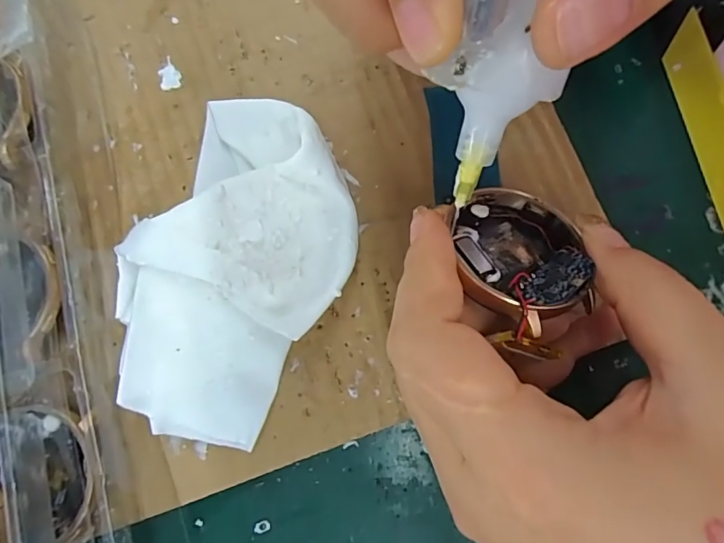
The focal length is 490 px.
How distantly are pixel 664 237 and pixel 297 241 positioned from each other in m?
0.134

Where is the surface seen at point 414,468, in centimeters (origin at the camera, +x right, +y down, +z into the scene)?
(1.8, 6.7, 16.7)

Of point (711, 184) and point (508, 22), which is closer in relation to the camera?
point (508, 22)

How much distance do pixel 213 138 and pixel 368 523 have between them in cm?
14.4

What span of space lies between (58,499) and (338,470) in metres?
0.088

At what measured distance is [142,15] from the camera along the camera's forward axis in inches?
7.61

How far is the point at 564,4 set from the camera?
0.087 meters

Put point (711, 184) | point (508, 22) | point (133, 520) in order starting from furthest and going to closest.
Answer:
point (711, 184)
point (133, 520)
point (508, 22)

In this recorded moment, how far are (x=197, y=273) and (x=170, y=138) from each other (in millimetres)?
61

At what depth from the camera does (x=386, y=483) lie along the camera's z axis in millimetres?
166

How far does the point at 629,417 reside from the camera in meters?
0.113

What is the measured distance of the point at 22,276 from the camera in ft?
0.557

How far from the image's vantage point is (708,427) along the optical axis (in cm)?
10.6

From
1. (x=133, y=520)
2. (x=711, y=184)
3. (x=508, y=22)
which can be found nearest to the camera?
(x=508, y=22)

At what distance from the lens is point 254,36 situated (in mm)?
190

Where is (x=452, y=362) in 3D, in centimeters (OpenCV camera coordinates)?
(2.0, 2.0, 10.8)

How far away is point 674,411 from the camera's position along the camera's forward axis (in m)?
0.110

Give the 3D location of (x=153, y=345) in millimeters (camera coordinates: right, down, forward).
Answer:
(-66, 24, 157)

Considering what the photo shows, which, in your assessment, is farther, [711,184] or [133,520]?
[711,184]

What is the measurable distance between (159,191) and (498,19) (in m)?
0.131

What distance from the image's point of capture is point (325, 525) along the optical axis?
164 millimetres

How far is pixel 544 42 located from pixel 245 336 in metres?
0.122

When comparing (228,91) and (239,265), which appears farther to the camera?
(228,91)
